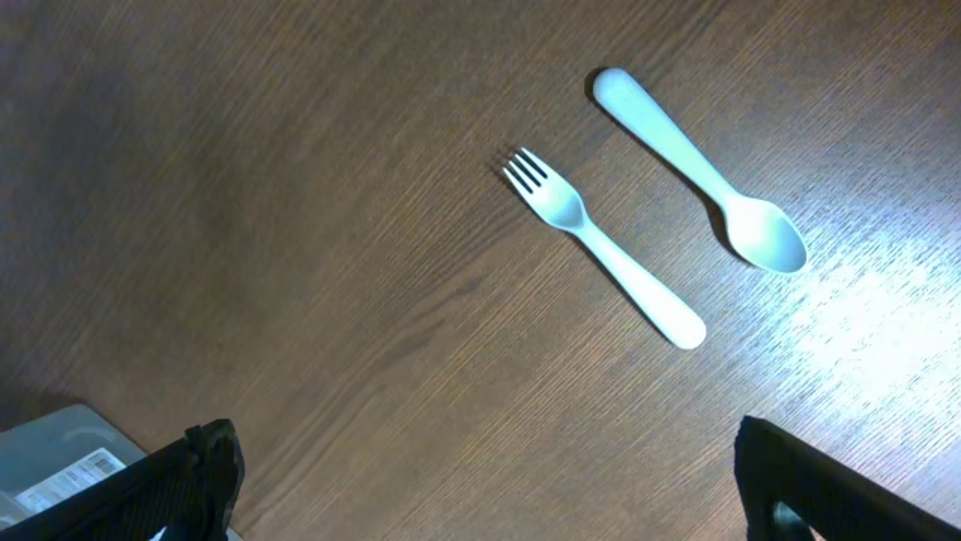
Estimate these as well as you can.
(1) Would you need to slide right to line up with the pale utensil handle located at (671, 316)? Format: JSON
Solution: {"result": true}
(2) What's the remaining forward stroke to the spoon located at (766, 239) (centimeters)? Format: JSON
Solution: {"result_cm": 19.5}
(3) fingertips—the white fork located at (545, 190) distance (centimeters)? Format: JSON
Solution: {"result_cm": 21.7}
